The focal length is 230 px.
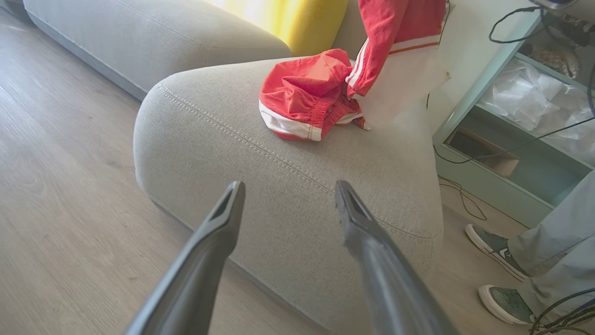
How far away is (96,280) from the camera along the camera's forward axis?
38.6 cm

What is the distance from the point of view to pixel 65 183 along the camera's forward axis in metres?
0.505

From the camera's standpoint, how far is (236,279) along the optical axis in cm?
47.3

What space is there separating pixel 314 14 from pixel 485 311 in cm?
118.1

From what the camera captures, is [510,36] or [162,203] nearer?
[162,203]

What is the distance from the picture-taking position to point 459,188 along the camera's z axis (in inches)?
46.95

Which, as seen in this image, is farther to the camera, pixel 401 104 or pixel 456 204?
pixel 456 204

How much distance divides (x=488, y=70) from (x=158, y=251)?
1.451 meters

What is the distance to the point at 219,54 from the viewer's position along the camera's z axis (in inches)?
24.96

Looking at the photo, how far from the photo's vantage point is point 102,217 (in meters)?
0.475

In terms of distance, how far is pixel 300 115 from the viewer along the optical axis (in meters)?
0.307

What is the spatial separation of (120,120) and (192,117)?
0.570 m

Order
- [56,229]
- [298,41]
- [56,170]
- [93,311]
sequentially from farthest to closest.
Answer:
1. [298,41]
2. [56,170]
3. [56,229]
4. [93,311]

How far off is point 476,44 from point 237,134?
1.358m

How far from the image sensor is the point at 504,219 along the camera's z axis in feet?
3.576

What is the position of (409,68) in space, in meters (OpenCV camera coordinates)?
(0.164, -0.133, 0.325)

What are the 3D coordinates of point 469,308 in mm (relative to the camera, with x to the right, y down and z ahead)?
(495, 425, 622)

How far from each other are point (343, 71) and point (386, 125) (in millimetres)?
178

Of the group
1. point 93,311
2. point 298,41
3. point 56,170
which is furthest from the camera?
point 298,41

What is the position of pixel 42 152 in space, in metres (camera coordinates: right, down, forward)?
(-0.638, -0.019, 0.543)

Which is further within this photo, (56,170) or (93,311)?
(56,170)

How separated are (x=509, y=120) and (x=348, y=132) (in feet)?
3.507

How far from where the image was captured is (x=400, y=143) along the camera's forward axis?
1.379 ft
